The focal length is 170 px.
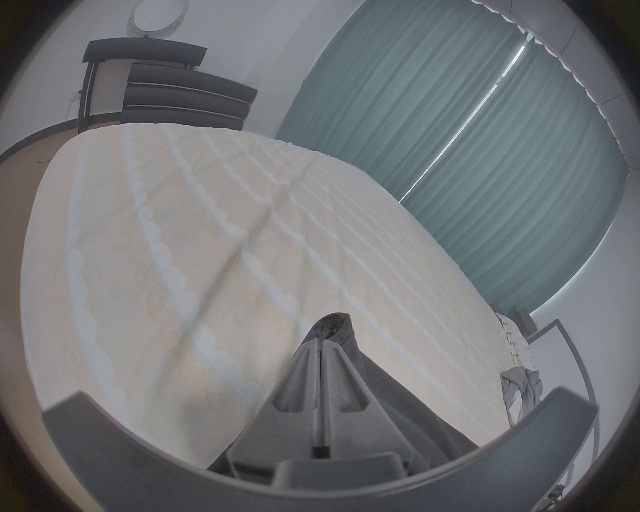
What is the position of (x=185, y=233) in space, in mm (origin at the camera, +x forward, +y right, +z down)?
(143, -131, -22)

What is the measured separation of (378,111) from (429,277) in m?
1.587

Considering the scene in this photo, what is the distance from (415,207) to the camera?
1.317 m

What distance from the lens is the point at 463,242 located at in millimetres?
1156

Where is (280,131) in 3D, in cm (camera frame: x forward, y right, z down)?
(191.1, -50.4, -161.7)

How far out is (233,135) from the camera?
33.9 cm

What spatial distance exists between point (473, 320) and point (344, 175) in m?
0.732

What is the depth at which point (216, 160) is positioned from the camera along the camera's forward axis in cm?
25.2

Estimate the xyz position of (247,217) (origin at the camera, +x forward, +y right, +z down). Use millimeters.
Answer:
(204, -90, -49)

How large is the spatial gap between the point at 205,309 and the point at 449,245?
1.621 metres

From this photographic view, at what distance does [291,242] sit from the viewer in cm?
21.9

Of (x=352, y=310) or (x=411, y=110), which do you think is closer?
(x=352, y=310)

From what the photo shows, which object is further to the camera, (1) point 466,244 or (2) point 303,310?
(1) point 466,244

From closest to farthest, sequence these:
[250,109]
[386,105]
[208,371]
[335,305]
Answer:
[208,371]
[335,305]
[386,105]
[250,109]

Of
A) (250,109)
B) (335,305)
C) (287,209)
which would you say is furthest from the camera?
(250,109)

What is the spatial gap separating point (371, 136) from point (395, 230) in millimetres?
1306

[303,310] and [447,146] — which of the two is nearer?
[303,310]

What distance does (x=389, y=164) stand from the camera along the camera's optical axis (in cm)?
133.1

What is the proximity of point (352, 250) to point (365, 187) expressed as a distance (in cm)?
53.6

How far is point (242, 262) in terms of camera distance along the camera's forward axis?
161 millimetres

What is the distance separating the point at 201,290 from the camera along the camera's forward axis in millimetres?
117

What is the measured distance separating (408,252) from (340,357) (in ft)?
1.509

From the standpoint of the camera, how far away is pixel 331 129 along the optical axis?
5.036 ft
